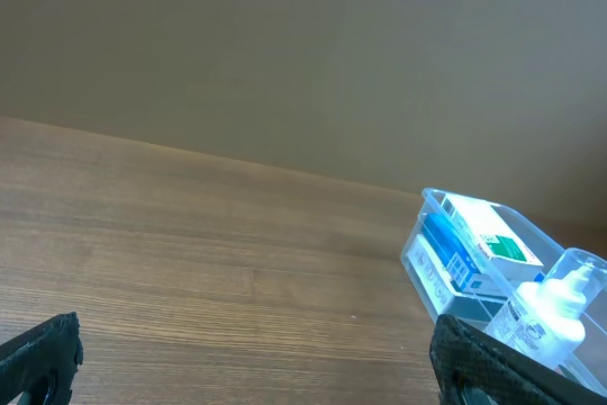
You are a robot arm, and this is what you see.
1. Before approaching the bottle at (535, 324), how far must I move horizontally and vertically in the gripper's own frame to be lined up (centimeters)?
It's 21.6 cm right and 13.5 cm down in the gripper's frame.
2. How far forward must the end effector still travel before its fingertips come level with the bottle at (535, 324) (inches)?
Approx. 5.5 in.
